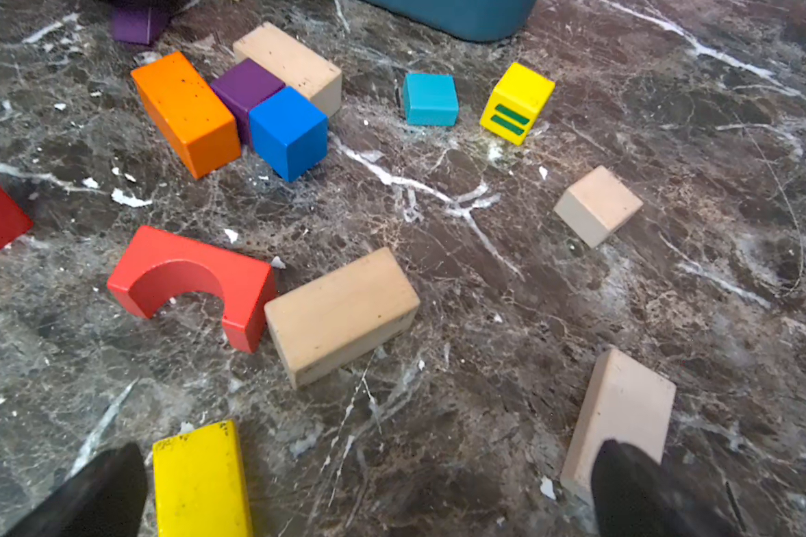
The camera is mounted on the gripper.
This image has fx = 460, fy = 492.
how far is the orange block at (185,116) off the gripper line vertically in the hand cam
A: up: 1 inch
B: down: 1 inch
-> A
What does the arm have to do, in the gripper's frame, to bring its fingertips to the yellow bar at (200,507)?
A: left: 2 inches; up: 3 inches; forward: 2 inches
B: right: 2 inches; down: 3 inches; forward: 2 inches
C: right: 2 inches; up: 3 inches; forward: 2 inches
D: left: 2 inches; down: 3 inches; forward: 2 inches
-> D
Would the gripper still be short of the purple cube at (247,86) after advancing 4 inches in the direction it points?
A: No
B: Yes
-> B
Figure out whether the purple cube at (247,86) lies left or right of the hand.
A: left
B: right
-> A
